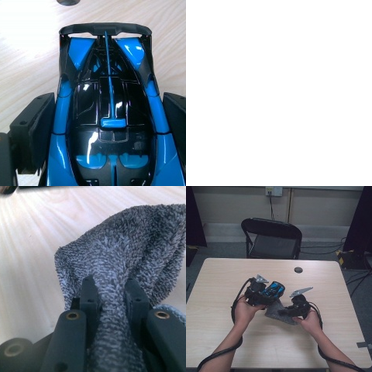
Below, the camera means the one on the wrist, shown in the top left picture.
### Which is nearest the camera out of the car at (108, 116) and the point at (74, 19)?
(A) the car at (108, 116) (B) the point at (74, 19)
A

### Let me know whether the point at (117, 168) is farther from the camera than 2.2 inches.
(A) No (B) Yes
B

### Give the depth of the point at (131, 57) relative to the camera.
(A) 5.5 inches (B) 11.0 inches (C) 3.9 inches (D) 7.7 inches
C

